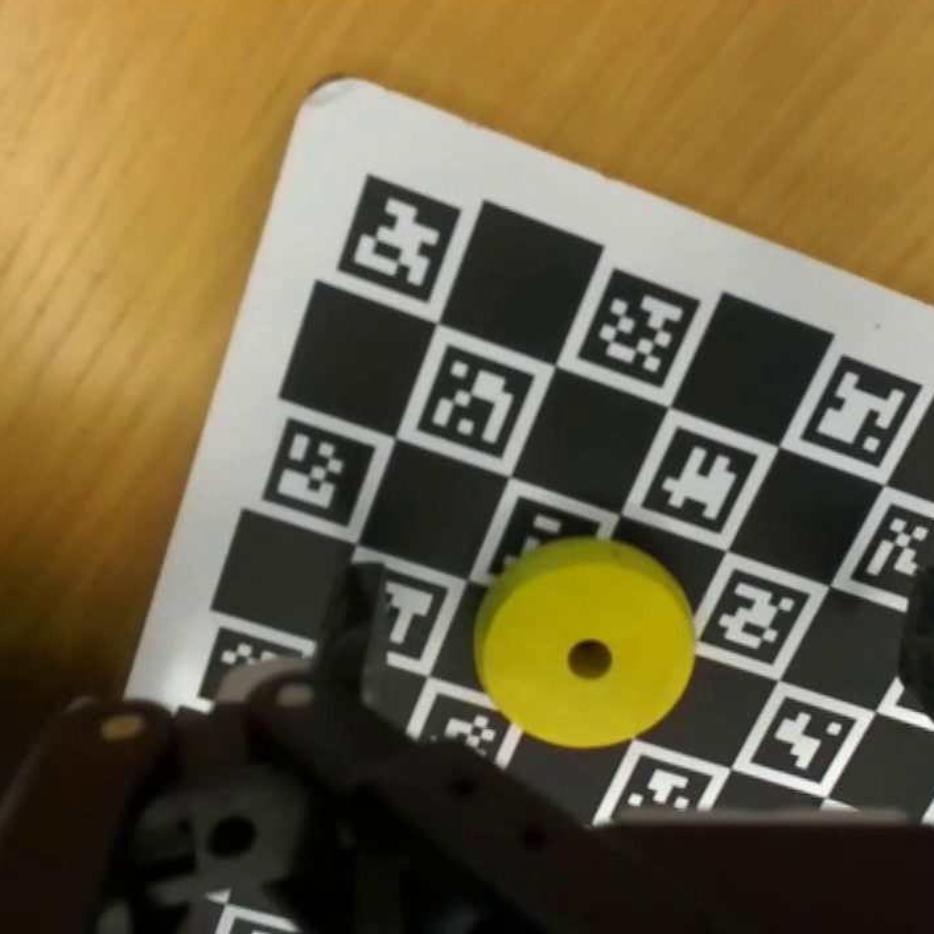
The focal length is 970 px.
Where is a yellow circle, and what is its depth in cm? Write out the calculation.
Position in the image: (583, 625)
Edge pixels: (474, 642), (694, 642)
Apparent size = 694 - 474 = 220 px
Physical size ≈ 3.6 cm
Distance = focal length * physical size / apparent size = 970 * 3.6 / 220 = 15.9 cm
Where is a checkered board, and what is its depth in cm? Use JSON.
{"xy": [542, 363], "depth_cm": 15.5}
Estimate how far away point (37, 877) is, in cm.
8.5
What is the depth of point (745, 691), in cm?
17.6
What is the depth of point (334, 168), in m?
0.144
